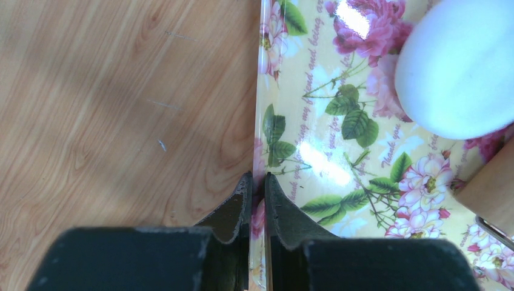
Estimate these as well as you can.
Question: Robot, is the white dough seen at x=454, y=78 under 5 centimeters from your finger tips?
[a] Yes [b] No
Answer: [b] No

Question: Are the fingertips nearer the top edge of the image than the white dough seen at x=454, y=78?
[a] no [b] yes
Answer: [a] no

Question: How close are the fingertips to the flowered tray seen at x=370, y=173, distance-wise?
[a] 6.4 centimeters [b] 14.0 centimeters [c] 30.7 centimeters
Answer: [a] 6.4 centimeters

